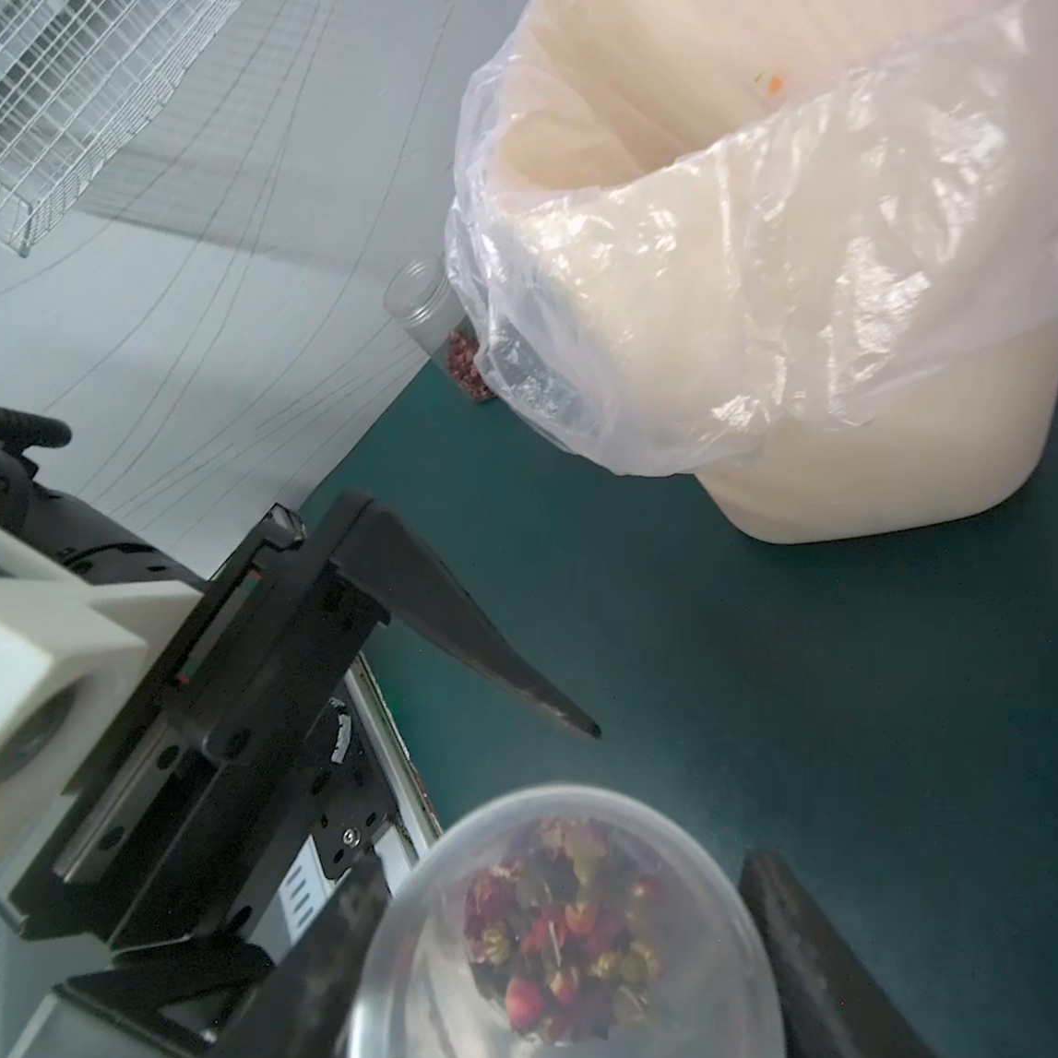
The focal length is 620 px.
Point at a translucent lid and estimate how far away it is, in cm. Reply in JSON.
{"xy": [569, 966], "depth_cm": 8.0}
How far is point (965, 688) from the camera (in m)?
0.32
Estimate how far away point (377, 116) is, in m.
0.60
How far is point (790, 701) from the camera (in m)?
0.36
